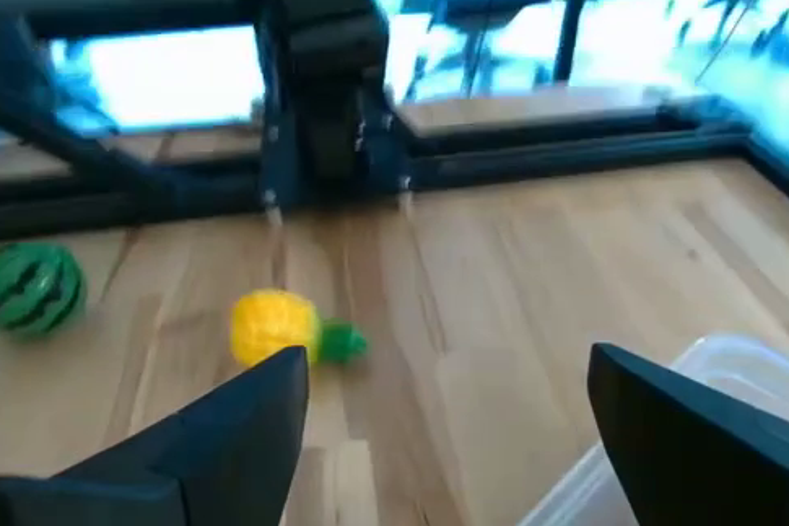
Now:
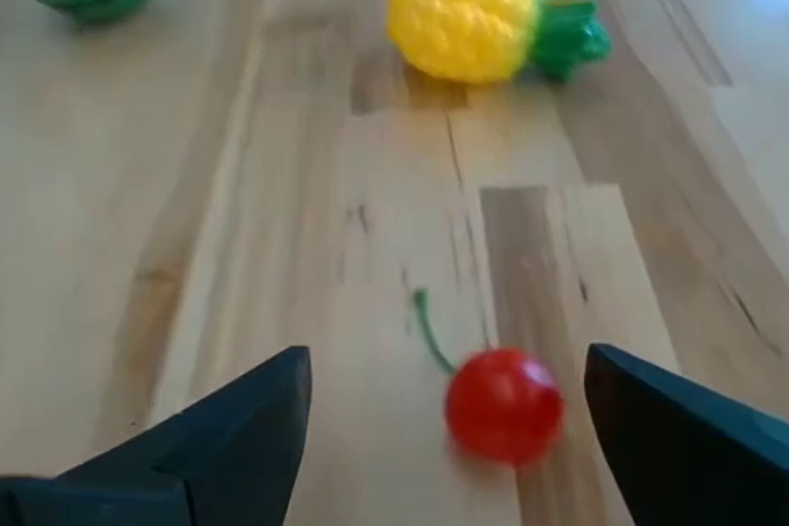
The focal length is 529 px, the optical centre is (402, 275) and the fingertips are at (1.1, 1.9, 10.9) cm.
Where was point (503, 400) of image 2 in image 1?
out of view
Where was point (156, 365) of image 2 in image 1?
out of view
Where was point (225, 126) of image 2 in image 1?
[132, 405]
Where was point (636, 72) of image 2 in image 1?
[393, 350]
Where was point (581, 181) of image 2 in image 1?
[346, 439]
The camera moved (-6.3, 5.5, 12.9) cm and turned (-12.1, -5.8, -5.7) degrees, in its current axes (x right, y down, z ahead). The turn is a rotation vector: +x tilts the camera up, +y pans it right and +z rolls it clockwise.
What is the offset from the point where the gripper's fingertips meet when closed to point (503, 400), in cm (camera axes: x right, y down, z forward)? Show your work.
In image 1: out of view, so can't triangulate
Estimated depth ≈ 11.2 cm
Right of the camera = (x - centre x) * depth / focal length = (503 - 402) * 11.2 / 529 = 2.1 cm
Down from the camera = (y - centre y) * depth / focal length = (400 - 275) * 11.2 / 529 = 2.6 cm
From the fingertips = (right, down, depth) - fingertips = (2.1, 2.6, 11.2) - (1.1, 1.9, 10.9) = (1.0, 0.7, 0.3) cm
Between the fingers? yes
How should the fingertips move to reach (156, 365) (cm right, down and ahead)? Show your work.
In image 1: out of view, so can't triangulate
Estimated depth ≈ 13.7 cm
Right of the camera = (x - centre x) * depth / focal length = (156 - 402) * 13.7 / 529 = -6.4 cm
Down from the camera = (y - centre y) * depth / focal length = (365 - 275) * 13.7 / 529 = 2.3 cm
From the fingertips = (right, down, depth) - fingertips = (-6.4, 2.3, 13.7) - (1.1, 1.9, 10.9) = (-7.5, 0.4, 2.8) cm
Between the fingers? no
